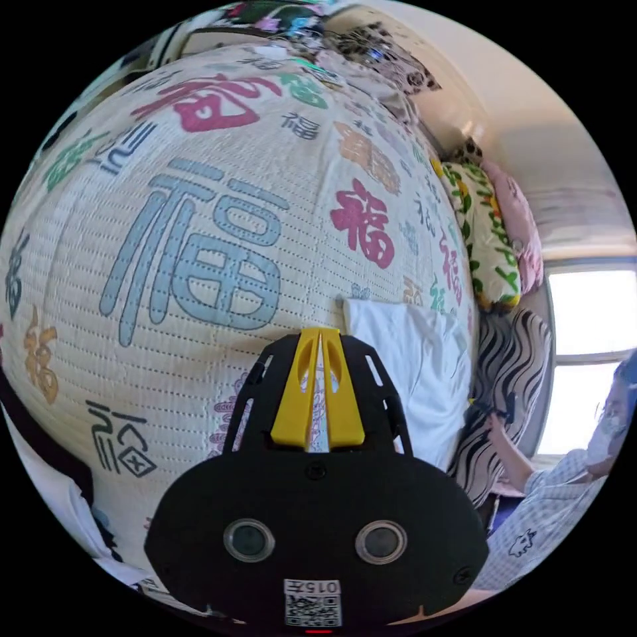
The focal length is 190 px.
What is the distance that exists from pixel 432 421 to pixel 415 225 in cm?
44.1

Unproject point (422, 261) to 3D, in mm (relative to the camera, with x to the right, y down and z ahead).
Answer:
(205, -129, 332)

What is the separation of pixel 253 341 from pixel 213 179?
6.14 inches

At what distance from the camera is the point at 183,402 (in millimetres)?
108

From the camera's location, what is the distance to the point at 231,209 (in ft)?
0.446

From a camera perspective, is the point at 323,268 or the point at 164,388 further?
the point at 323,268

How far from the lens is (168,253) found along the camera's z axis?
10.7 centimetres

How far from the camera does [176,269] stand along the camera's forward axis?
112 millimetres

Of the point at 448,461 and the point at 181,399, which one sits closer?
the point at 181,399

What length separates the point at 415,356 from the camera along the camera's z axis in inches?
11.52

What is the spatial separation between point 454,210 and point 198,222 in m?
1.055

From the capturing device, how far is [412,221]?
327mm

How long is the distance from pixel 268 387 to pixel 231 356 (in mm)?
73

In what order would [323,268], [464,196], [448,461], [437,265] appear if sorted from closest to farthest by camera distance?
1. [323,268]
2. [437,265]
3. [448,461]
4. [464,196]

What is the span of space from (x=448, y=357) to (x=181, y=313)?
52.1 cm

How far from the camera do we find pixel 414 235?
0.324 m

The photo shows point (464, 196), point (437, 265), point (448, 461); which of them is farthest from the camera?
point (464, 196)

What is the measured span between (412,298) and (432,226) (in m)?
0.284

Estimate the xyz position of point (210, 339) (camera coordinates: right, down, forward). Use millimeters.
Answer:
(-84, 11, 126)

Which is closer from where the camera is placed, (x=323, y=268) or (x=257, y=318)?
(x=257, y=318)

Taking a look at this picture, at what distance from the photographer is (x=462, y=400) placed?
1.848ft

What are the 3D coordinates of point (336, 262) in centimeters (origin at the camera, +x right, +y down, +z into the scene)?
(1.7, -7.0, 20.2)

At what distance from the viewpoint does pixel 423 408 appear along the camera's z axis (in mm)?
316
